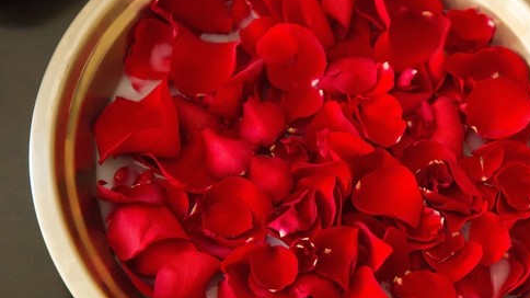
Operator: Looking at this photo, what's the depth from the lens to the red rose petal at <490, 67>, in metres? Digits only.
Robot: 0.649
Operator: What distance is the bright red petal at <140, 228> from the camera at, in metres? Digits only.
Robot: 0.585
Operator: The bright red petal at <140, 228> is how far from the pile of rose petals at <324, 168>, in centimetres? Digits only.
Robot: 10.6
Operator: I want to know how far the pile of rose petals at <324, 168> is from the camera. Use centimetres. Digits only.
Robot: 59.9
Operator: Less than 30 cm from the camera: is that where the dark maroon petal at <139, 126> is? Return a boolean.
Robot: False
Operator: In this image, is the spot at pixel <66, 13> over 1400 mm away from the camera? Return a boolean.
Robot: False
